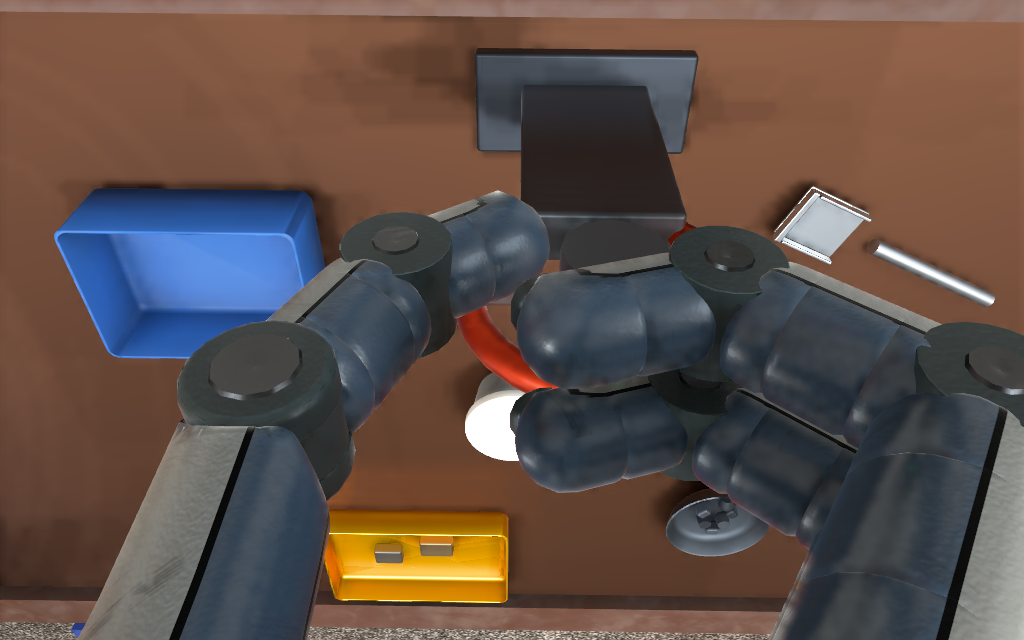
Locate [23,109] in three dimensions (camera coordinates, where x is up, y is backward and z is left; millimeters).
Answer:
(158, -554, 366)

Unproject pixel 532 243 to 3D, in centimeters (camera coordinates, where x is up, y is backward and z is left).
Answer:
(1.1, -10.9, -0.3)

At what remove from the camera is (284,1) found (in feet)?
1.582

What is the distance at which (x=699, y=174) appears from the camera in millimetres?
582

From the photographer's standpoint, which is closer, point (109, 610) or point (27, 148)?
point (109, 610)

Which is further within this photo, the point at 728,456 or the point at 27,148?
the point at 27,148

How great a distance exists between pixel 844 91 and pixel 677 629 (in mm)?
755

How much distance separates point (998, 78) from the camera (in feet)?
1.736

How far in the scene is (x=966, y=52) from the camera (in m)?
0.518

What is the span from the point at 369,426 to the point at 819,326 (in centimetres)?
73.5

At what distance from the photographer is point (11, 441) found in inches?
31.63

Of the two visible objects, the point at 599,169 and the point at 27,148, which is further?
the point at 27,148

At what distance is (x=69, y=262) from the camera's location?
0.567 m

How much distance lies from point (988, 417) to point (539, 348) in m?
0.042

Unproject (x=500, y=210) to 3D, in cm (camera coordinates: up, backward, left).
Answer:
(1.6, -10.9, 0.2)

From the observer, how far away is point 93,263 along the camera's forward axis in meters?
0.599

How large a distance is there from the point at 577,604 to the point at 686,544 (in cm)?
19.7

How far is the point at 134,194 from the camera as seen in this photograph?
585mm

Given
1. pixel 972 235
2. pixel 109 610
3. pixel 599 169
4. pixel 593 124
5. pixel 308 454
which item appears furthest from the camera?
pixel 972 235

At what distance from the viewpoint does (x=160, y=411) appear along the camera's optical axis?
769 millimetres

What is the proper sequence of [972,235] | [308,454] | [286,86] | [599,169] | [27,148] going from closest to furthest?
[308,454], [599,169], [286,86], [27,148], [972,235]

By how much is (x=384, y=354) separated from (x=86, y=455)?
34.18 inches

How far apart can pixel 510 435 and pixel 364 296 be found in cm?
63.1
